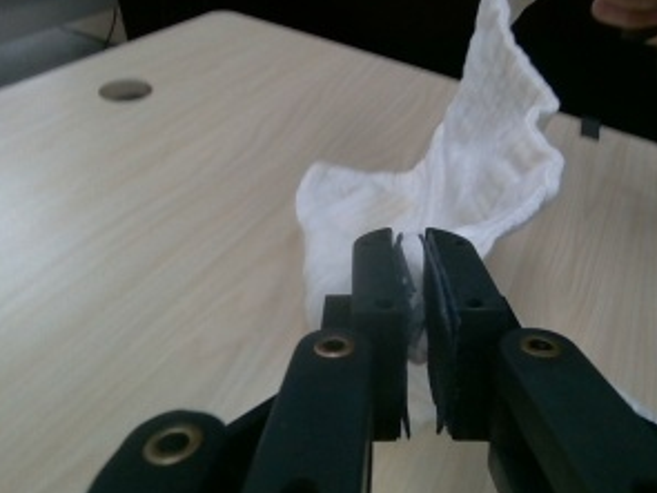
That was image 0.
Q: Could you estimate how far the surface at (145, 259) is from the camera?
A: ~32.9 cm.
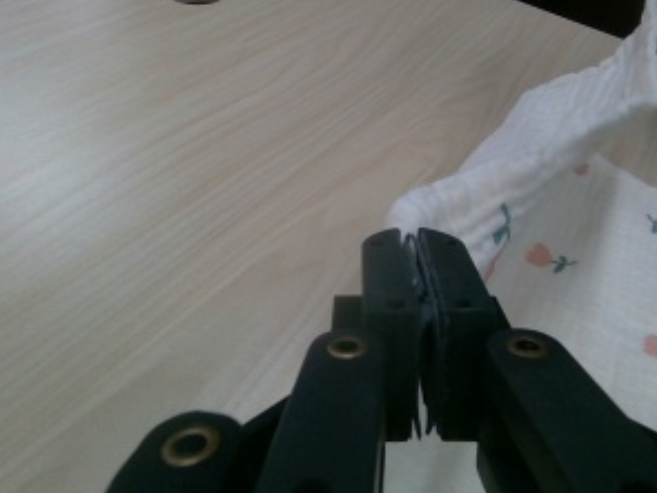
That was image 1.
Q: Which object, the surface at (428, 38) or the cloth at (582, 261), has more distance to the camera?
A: The surface at (428, 38).
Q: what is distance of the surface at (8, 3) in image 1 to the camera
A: ~39.9 cm.
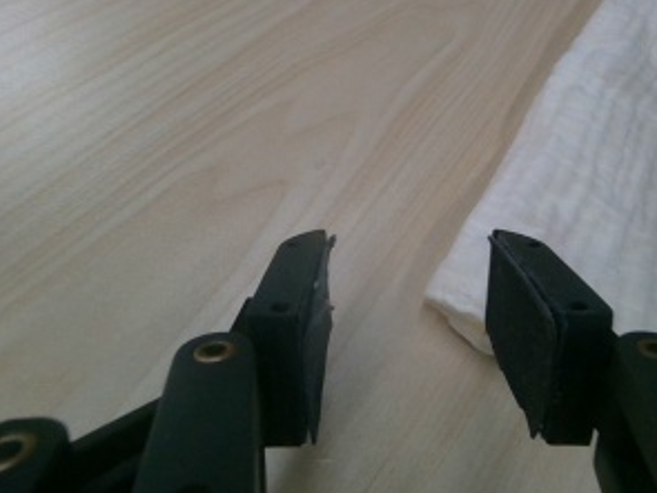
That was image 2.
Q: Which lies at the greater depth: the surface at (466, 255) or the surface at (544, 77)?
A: The surface at (544, 77).
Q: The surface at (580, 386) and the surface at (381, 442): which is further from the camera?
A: The surface at (381, 442).
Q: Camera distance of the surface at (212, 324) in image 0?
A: ~29.5 cm.
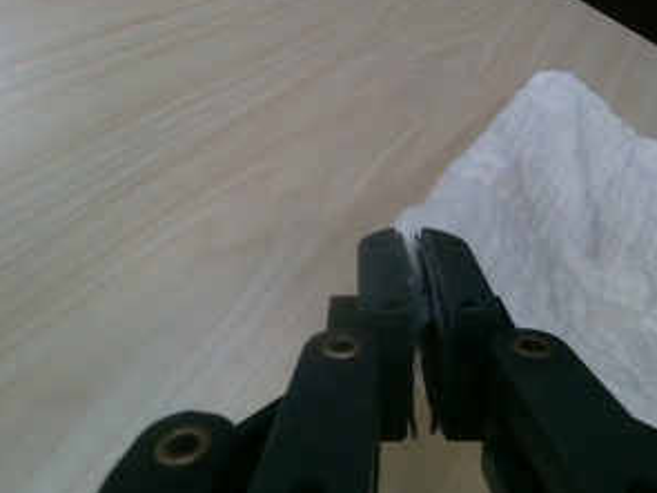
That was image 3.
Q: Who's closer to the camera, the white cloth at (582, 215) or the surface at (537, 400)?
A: The surface at (537, 400).
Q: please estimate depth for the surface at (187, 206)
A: ~19.2 cm.
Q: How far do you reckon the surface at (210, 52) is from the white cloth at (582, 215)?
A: ~20.1 cm.
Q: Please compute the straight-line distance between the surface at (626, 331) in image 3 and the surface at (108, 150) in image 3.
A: ~22.5 cm.
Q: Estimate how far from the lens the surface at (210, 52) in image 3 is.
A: ~25.2 cm.
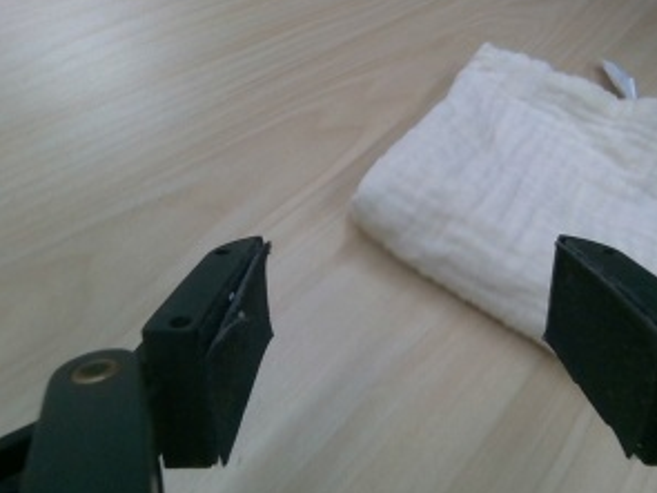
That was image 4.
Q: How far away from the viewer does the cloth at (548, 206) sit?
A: ~20.8 cm.
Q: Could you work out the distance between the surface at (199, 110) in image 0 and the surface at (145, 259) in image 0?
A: ~20.3 cm.
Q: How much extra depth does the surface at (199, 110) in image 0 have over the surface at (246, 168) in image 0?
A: ~6.5 cm.
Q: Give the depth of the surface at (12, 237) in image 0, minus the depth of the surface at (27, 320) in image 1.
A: 12.0 cm.
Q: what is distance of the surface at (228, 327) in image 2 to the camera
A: ~13.7 cm.
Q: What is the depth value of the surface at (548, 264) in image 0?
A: ~34.9 cm.
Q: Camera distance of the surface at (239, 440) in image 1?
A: ~5.9 cm.
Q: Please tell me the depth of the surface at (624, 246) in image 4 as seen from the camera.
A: ~20.5 cm.
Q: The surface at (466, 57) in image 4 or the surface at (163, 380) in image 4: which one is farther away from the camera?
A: The surface at (466, 57) in image 4.
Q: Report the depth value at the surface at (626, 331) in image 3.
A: ~19.3 cm.
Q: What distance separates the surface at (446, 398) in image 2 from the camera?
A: ~13.2 cm.
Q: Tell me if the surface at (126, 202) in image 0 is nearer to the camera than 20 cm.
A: No.
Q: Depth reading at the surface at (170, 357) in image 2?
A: ~13.1 cm.
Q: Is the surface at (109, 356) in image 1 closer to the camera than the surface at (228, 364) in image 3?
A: No.
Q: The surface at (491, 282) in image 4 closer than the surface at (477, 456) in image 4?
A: No.
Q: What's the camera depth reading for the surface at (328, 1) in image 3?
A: ~31.4 cm.
